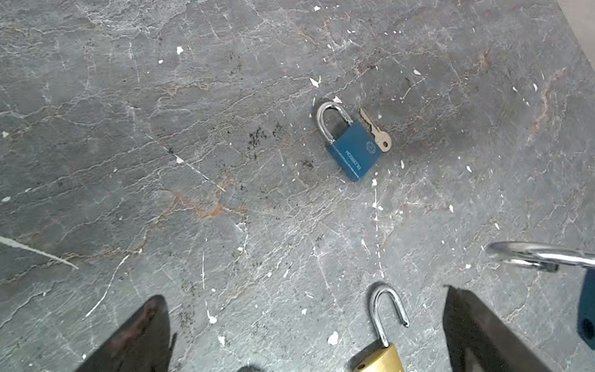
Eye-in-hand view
distance from camera to the point at (411, 267): 30.0 centimeters
depth of the point at (381, 203): 30.1 centimeters
measured depth of the point at (300, 178): 27.5 centimeters
3D distance between the point at (342, 321) and the point at (269, 370): 5.7 centimeters
the point at (268, 63) z-depth: 28.3 centimeters
dist the point at (268, 63) to the point at (411, 267): 19.4 centimeters
range to the point at (269, 370): 24.1 centimeters
spatial distance the point at (381, 203) to the point at (208, 291): 14.8 centimeters
